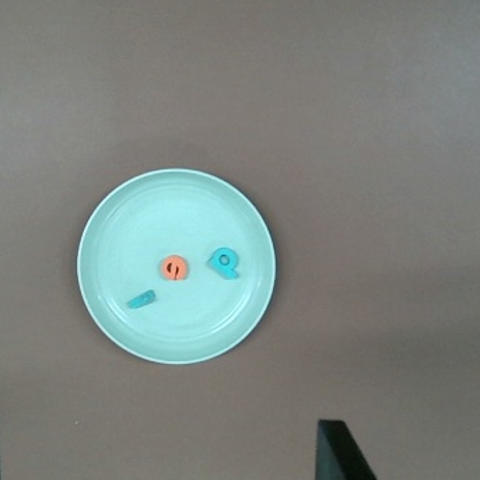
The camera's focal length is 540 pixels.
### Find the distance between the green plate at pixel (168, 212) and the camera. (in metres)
0.56

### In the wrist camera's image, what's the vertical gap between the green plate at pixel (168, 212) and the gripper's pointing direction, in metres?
0.04 up

